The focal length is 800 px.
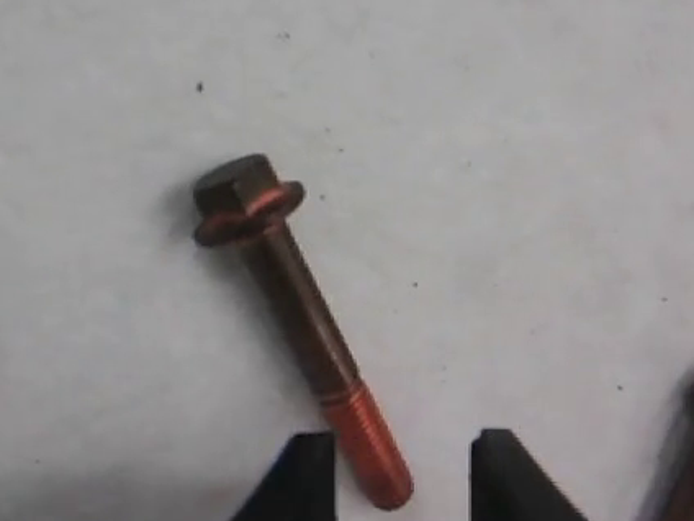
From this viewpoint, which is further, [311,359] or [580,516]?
[311,359]

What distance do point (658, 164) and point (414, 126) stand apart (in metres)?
0.064

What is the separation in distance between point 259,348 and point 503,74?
2.98 inches

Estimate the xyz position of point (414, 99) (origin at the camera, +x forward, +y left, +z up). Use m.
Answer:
(0.161, -0.014, 0.033)

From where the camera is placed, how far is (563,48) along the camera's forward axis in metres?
0.172

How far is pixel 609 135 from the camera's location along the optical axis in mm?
179

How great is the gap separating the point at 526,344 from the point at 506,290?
1.4 centimetres

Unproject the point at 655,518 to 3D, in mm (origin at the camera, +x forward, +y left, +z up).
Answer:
(198, -77, -64)

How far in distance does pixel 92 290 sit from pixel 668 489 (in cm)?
14.5

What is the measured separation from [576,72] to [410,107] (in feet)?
0.136

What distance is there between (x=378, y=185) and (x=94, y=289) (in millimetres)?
57

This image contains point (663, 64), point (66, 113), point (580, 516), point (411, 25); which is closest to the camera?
point (580, 516)

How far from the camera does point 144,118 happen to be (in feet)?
0.471

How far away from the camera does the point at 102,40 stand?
14.0 cm

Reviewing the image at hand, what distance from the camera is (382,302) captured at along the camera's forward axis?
164 millimetres

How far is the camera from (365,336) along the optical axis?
0.164 m

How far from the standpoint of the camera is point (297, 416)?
160mm

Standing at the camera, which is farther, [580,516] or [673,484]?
[673,484]

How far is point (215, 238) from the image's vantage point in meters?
0.143

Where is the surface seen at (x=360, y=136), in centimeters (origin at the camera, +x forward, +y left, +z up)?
(15.8, -0.3, 2.4)

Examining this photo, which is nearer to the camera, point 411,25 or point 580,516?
point 580,516

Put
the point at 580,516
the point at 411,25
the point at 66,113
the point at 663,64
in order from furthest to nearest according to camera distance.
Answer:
the point at 663,64 > the point at 411,25 > the point at 66,113 > the point at 580,516

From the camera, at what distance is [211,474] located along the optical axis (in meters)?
0.156
